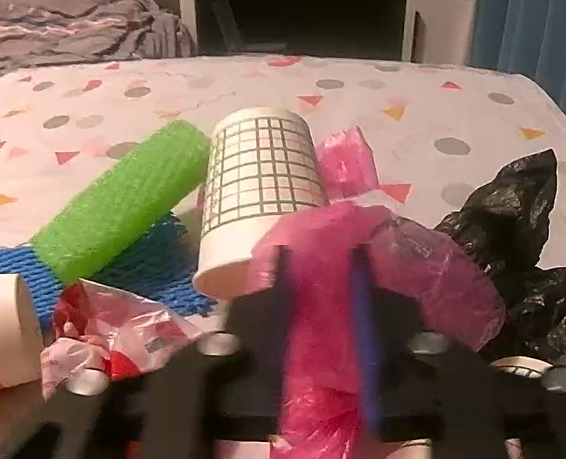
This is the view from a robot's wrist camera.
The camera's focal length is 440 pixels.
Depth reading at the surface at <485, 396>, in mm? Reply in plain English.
From where the picture was taken, the surface at <485, 396> is about 66mm away.
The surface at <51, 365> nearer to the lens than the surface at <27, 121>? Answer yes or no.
Yes
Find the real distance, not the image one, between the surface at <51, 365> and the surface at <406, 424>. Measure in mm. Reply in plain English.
The surface at <406, 424> lies at a distance from the surface at <51, 365> of about 148mm.
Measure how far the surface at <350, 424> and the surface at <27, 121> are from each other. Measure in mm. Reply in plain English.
In the real scene, the surface at <350, 424> and the surface at <27, 121> are separated by 448mm, point to point.
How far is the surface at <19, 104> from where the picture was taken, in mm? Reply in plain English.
The surface at <19, 104> appears at a camera distance of 454mm.
